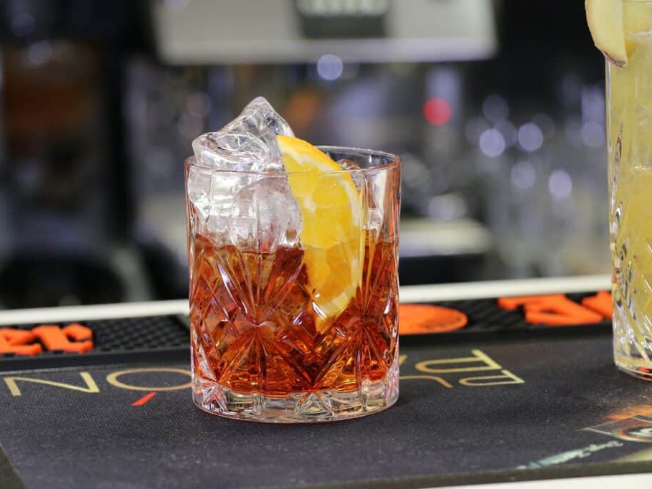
| depth at the red-orange drink at [298, 297] | 67.0 cm |
| line length the lemon wedge garnish at [326, 225] to the red-orange drink at [298, 297] | 3.0 cm |
| sensor-to-lemon wedge garnish at [326, 225] distance | 66.5 cm |
| distance from pixel [626, 117] to pixel [258, 116] | 15.2 cm |
| pixel [258, 116] z distance from camera | 70.7 cm |
